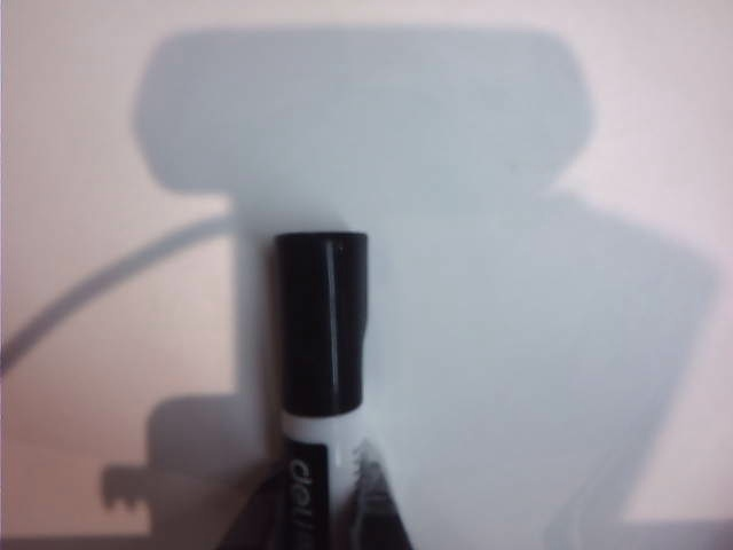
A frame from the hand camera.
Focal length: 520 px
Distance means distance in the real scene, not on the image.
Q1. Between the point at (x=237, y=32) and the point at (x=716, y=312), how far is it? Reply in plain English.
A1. In the real scene, the point at (x=716, y=312) and the point at (x=237, y=32) are separated by 0.096 meters, point to point.

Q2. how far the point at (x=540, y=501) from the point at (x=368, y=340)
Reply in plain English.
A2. The point at (x=540, y=501) and the point at (x=368, y=340) are 0.046 meters apart.

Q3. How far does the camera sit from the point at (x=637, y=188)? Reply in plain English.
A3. In this image, the depth of the point at (x=637, y=188) is roughly 0.091 meters.

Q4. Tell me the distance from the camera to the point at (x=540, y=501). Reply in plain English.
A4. The range from the camera to the point at (x=540, y=501) is 0.100 meters.

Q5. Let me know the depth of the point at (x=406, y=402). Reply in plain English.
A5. The point at (x=406, y=402) sits 0.095 meters from the camera.

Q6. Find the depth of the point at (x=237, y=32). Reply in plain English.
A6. The distance from the camera to the point at (x=237, y=32) is 0.084 meters.

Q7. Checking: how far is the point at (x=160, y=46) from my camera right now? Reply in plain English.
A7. Relative to the camera, the point at (x=160, y=46) sits at a depth of 0.083 meters.

